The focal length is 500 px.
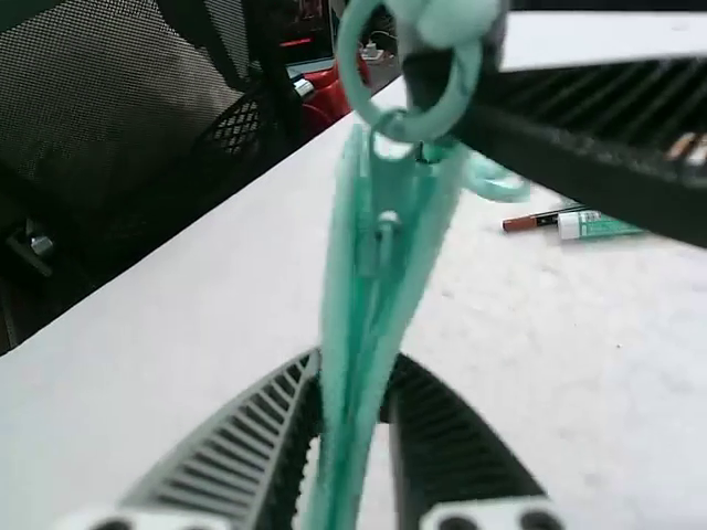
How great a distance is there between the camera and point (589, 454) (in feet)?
0.908

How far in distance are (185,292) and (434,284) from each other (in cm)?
23.1

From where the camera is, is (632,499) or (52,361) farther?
(52,361)

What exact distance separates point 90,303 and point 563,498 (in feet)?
1.455

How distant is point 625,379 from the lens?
0.297 meters

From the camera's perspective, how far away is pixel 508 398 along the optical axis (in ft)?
1.017

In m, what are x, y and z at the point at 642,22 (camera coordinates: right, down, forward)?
(0.303, -0.258, 0.525)

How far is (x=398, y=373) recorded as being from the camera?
0.125 metres

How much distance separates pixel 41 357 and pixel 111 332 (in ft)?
0.240

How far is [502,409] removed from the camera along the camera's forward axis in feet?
1.008

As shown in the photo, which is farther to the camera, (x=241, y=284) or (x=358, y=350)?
(x=241, y=284)

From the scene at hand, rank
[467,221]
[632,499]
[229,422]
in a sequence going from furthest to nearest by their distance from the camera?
[467,221]
[632,499]
[229,422]

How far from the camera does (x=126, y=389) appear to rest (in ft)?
1.339

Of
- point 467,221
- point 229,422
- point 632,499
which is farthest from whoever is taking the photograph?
point 467,221

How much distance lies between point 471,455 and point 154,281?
1.458 feet

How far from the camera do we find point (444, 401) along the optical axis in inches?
4.48

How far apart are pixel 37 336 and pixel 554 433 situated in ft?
1.533

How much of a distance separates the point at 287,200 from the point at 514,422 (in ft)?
1.000

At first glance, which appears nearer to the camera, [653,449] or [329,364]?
[329,364]

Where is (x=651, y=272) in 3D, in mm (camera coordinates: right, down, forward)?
(199, 4, 336)

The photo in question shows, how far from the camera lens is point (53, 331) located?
48.1 cm

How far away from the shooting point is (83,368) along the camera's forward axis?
437 mm

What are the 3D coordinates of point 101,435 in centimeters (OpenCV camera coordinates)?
(-19.6, 13.0, 38.6)
